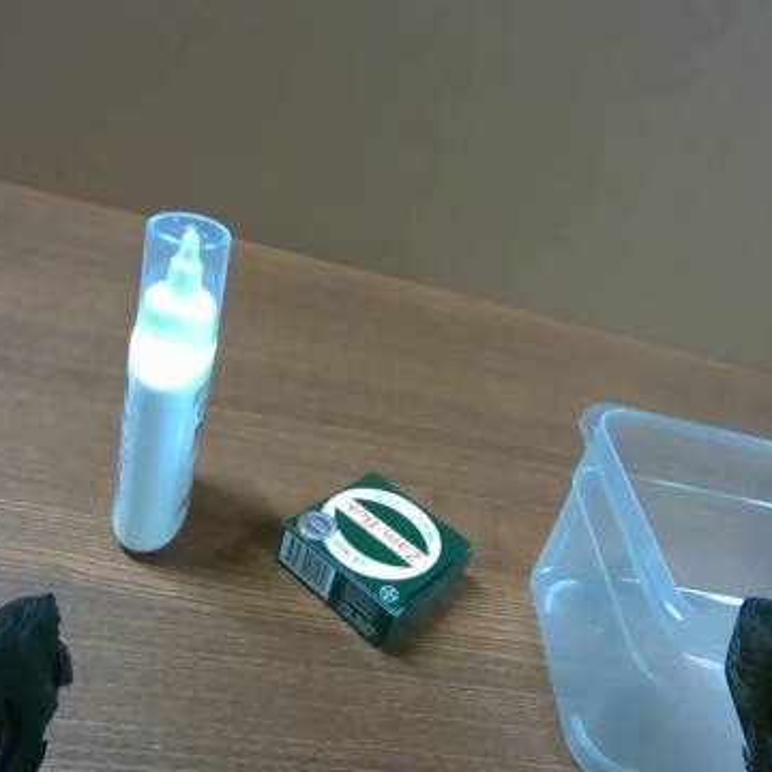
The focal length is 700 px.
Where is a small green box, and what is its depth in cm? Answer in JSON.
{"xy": [378, 556], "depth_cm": 29.8}
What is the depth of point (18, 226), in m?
0.506
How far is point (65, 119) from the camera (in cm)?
53.7
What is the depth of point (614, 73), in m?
0.531
